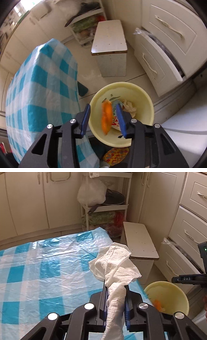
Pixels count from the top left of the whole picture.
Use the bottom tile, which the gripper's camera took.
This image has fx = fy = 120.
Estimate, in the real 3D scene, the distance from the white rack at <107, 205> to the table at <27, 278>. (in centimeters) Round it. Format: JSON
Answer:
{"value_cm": 77}
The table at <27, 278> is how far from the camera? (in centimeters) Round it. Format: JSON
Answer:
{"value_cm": 25}
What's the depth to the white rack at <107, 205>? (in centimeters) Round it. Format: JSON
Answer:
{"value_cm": 85}
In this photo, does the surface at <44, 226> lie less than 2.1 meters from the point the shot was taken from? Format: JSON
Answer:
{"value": true}
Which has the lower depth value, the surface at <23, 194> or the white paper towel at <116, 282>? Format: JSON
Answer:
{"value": "white paper towel at <116, 282>"}
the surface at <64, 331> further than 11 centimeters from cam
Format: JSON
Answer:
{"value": false}
